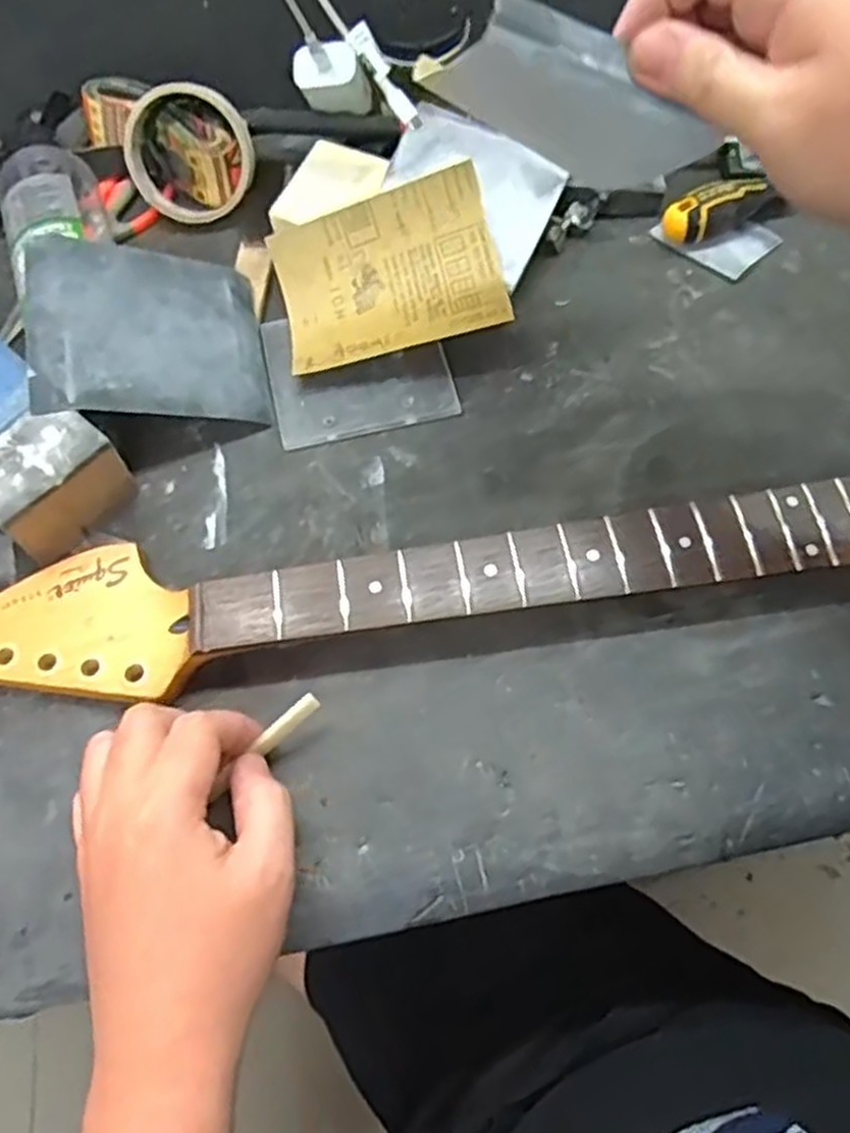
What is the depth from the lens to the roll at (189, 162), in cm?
55.3
